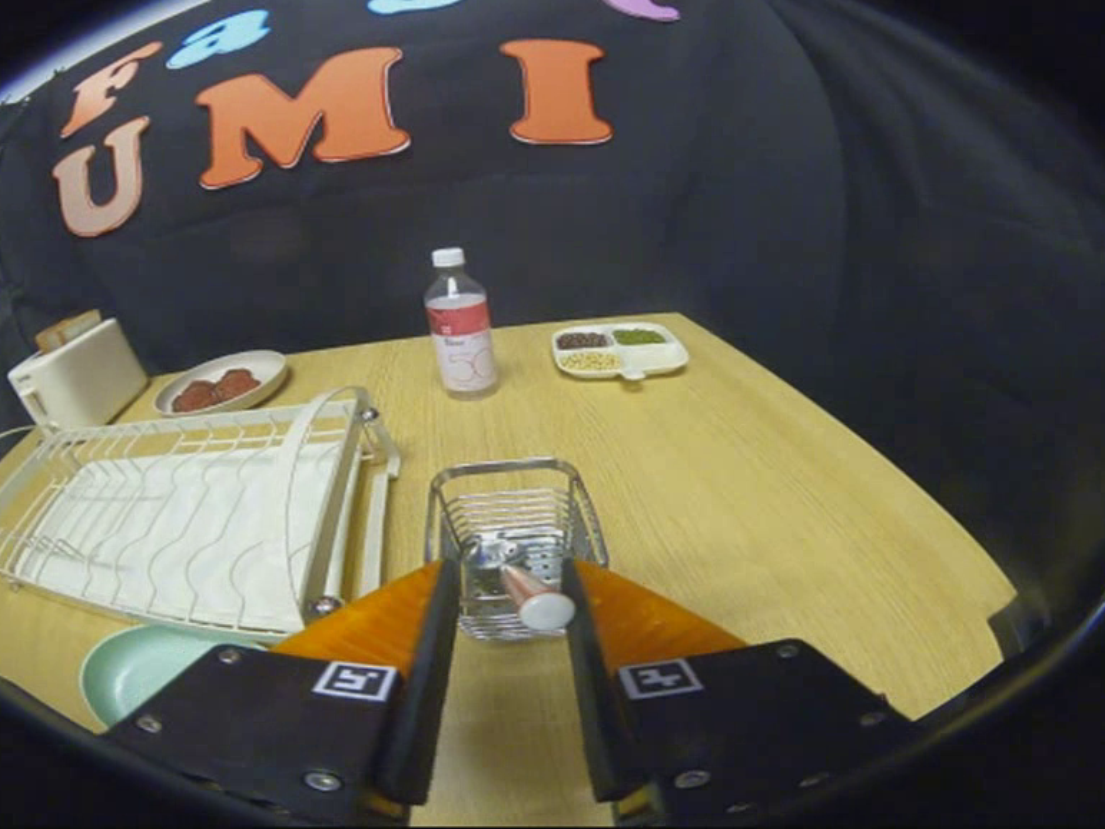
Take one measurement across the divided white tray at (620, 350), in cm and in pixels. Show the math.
Actual size: about 16.3 cm
Edges: (551, 352), (687, 352)
Size in pixels = 687 - 551 = 136 px
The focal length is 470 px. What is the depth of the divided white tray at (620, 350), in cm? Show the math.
Depth = focal length * actual size / size in pixels = 470 * 16.3 / 136 = 56.3 cm
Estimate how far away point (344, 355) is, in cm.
63.4
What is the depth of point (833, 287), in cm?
67.4
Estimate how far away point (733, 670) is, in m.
0.068
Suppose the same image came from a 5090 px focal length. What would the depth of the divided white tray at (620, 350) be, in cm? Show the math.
Depth = focal length * actual size / size in pixels = 5090 * 16.3 / 136 = 610.1 cm
